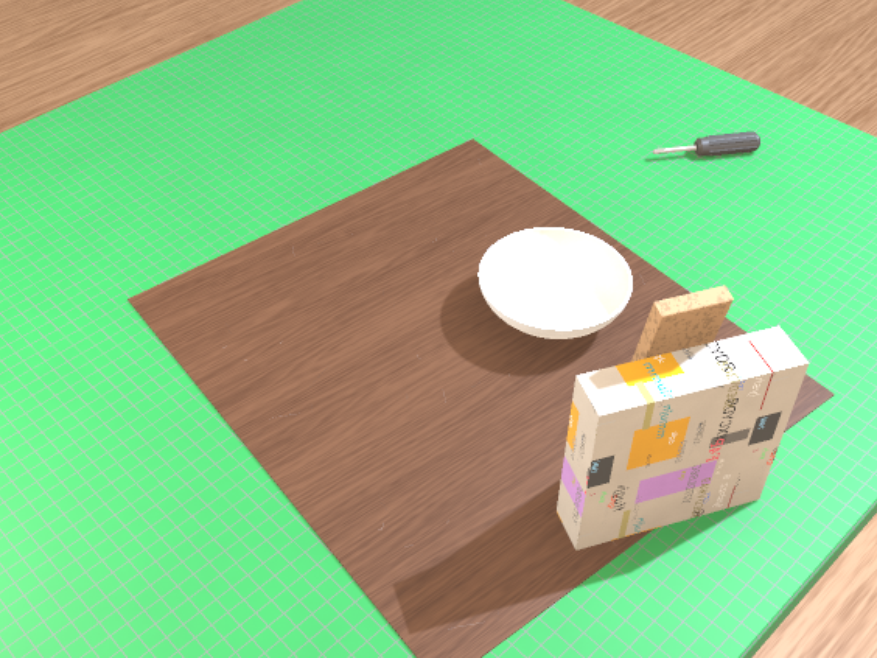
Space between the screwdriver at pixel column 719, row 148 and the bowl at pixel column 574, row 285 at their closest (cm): 17.6 centimetres
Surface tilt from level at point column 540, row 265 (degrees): 40°
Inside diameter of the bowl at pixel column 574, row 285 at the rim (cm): 11.3 centimetres
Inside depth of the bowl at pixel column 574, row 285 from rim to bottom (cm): 2.9 centimetres
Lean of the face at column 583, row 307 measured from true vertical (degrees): 90°
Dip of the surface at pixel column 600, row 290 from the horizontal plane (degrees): 40°
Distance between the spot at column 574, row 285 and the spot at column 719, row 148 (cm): 24.1 centimetres
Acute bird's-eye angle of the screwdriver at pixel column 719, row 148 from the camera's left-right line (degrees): 10°
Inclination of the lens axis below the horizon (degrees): 45°
